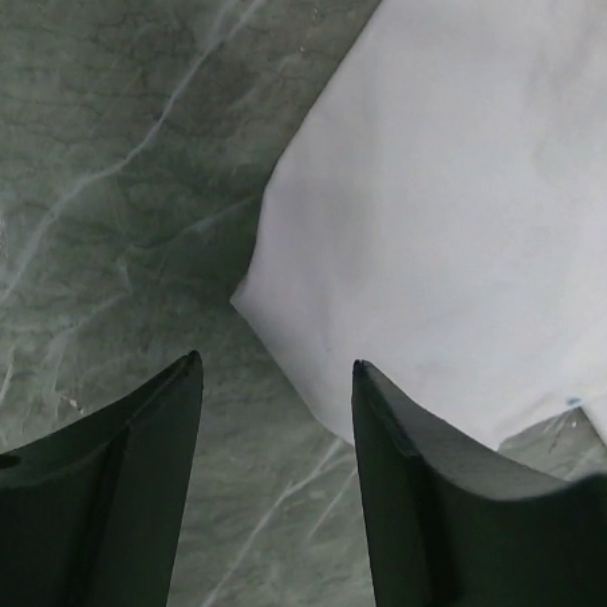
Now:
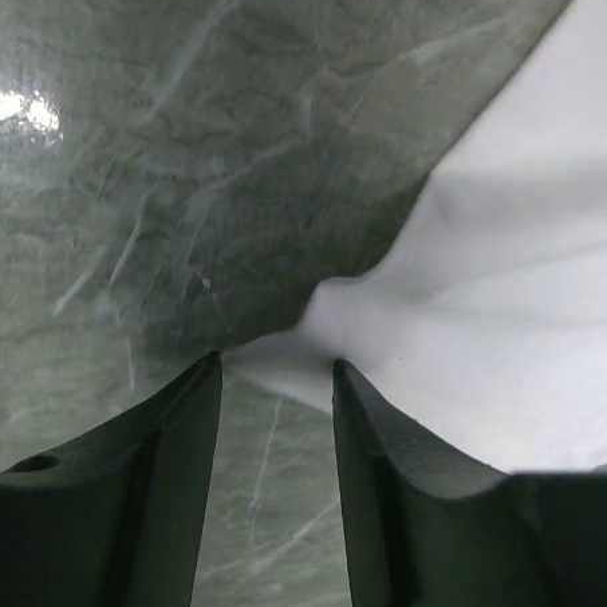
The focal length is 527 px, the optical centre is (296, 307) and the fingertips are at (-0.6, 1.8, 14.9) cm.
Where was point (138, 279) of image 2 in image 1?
[17, 408]
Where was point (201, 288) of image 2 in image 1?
[70, 407]
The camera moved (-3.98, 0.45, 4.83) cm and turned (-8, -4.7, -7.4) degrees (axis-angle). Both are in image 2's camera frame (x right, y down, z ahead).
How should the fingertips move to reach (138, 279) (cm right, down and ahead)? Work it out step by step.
Same point in image 1: (17, 408)
Lens distortion: small
With the camera's turn undone = (17, 408) rotated by (8, 4.7, 7.4) degrees = (68, 299)
Shift in x = 68 - 138 = -70 px
Pixels from centre = 68 - 296 = -228 px
Depth = (focal length × move right - pixels from centre × move ahead) / shift = (527 × (-3.98) - (-228) × 4.83) / (-70) = (-2097.46 - (-1101.24)) / (-70) = -996.22 / (-70) = 14.2 cm
Right of the camera = (x - centre x) × depth / focal length = (138 - 296) × 14.2 / 527 = -4.3 cm
Down from the camera = (y - centre y) × depth / focal length = (279 - 307) × 14.2 / 527 = -0.8 cm
Offset = (right, down, depth) - fingertips = (-4.3, -0.8, 14.2) - (-0.6, 1.8, 14.9) = (-3.7, -2.6, -0.7) cm
Would closing now pinch that exact spot? no
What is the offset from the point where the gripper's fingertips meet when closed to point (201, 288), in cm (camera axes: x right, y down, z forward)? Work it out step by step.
Same point in image 1: (70, 407)
Lens distortion: small
With the camera's turn undone = (70, 407) rotated by (8, 4.7, 7.4) degrees = (116, 305)
Shift in x = 116 - 201 = -85 px
Pixels from centre = 116 - 296 = -180 px
Depth = (focal length × move right - pixels from centre × move ahead) / shift = (527 × (-3.98) - (-180) × 4.83) / (-85) = (-2097.46 - (-869.4)) / (-85) = -1228.06 / (-85) = 14.4 cm
Right of the camera = (x - centre x) × depth / focal length = (201 - 296) × 14.4 / 527 = -2.6 cm
Down from the camera = (y - centre y) × depth / focal length = (288 - 307) × 14.4 / 527 = -0.5 cm
Offset = (right, down, depth) - fingertips = (-2.6, -0.5, 14.4) - (-0.6, 1.8, 14.9) = (-2.0, -2.3, -0.5) cm
Would closing now pinch that exact spot? maybe
